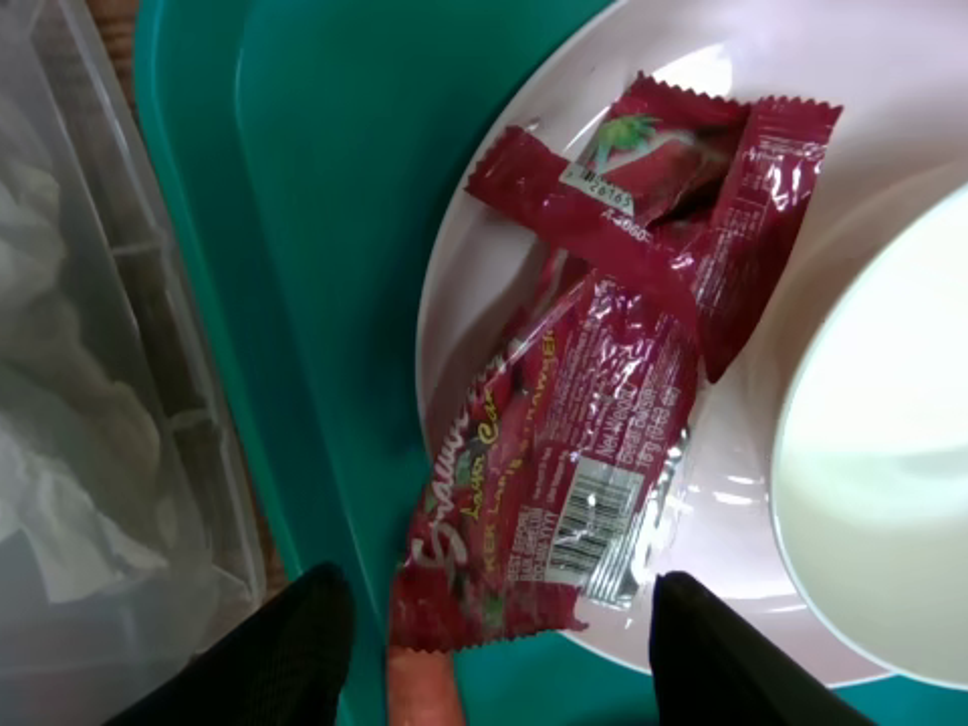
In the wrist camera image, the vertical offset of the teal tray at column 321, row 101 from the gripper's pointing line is 60 millimetres up.
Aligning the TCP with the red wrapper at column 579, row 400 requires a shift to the right.
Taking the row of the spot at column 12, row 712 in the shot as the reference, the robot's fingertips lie above it.
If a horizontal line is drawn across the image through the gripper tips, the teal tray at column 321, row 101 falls above it.
